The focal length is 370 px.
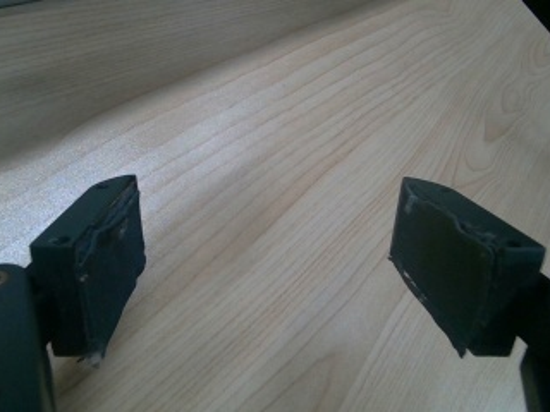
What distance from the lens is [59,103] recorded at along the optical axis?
133mm

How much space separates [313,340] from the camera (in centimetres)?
14.7

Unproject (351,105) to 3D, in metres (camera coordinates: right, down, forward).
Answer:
(0.043, -0.058, 0.219)

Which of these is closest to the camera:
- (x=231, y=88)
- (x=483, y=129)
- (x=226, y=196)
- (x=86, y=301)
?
(x=86, y=301)

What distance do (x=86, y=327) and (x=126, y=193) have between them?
0.033 m

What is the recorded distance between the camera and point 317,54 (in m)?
0.223

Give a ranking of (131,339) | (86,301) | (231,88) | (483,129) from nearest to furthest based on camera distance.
(86,301) → (131,339) → (231,88) → (483,129)

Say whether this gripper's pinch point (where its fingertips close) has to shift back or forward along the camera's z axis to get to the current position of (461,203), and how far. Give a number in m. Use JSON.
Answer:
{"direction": "back", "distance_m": 0.018}

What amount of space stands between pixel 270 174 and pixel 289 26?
0.105 meters

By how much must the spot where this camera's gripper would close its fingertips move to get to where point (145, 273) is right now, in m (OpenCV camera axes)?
(-0.041, 0.028, 0.017)

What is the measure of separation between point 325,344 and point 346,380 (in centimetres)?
1.6

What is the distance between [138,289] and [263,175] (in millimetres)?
74

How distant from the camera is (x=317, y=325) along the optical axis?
5.92 inches

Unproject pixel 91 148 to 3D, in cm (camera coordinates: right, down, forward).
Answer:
(-6.7, -2.1, 13.2)

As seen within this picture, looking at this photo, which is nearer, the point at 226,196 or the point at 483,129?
the point at 226,196

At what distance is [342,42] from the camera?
0.791 feet

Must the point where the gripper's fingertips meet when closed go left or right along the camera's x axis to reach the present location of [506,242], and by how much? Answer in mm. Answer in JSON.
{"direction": "right", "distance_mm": 47}

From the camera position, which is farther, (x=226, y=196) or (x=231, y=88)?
(x=231, y=88)

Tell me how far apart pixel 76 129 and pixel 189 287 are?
0.072 metres

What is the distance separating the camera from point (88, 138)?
13.3cm

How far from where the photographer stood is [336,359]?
0.149 metres

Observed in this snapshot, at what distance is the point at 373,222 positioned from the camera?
18.9 centimetres

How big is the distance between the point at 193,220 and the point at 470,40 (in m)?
0.322

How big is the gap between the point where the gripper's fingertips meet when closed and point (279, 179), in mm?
63

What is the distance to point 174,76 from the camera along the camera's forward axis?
0.538ft

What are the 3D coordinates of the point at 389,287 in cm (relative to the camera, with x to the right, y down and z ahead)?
(5.2, 3.8, 17.7)

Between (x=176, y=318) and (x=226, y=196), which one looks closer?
(x=176, y=318)
